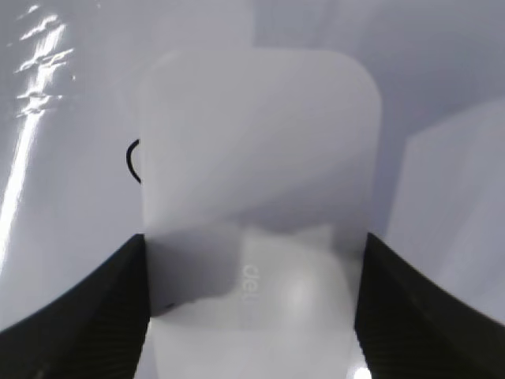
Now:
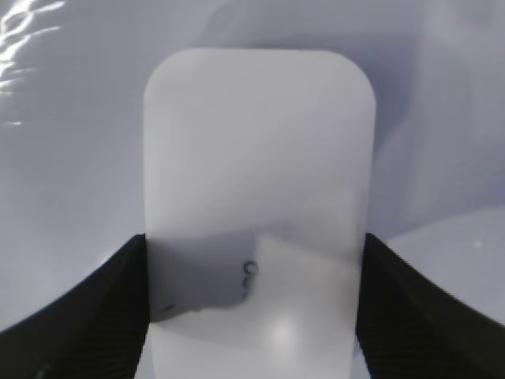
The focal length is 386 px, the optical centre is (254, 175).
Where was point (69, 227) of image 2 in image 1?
[42, 202]
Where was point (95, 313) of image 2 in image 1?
on the gripper
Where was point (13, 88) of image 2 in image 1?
out of view
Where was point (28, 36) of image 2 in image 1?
out of view
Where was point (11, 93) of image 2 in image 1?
out of view
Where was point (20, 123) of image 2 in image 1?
out of view
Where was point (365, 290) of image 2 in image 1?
on the gripper
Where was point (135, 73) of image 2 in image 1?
[62, 76]
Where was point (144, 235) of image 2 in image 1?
on the gripper
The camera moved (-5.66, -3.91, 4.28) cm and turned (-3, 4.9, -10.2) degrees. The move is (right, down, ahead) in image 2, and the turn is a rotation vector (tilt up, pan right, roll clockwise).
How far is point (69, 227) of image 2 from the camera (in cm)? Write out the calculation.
In image 1: (42, 202)
Lens distortion: small
Without the rotation = (42, 202) rotated by (3, -4.9, 10.2) degrees = (-3, 140)
Parallax in y = 140 - 227 = -87 px
Pixels from centre = 140 - 175 = -35 px
Depth = (focal length * move down - pixels from centre * move ahead) / parallax = (386 * (-3.91) - (-35) * 4.28) / (-87) = (-1509.26 - (-149.8)) / (-87) = -1359.46 / (-87) = 15.6 cm
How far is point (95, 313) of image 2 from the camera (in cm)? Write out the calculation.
In image 1: it moves with the camera, so can't triangulate
Depth by eye: about 7.7 cm
